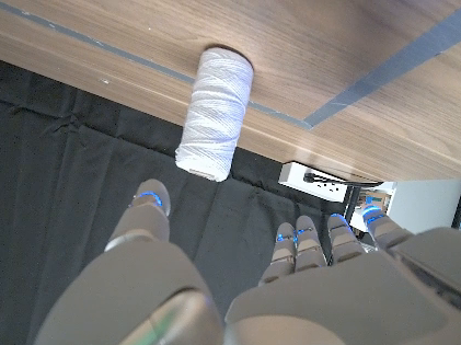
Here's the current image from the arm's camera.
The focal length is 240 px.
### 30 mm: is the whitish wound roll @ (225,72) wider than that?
Yes.

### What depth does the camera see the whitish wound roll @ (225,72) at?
203 mm.

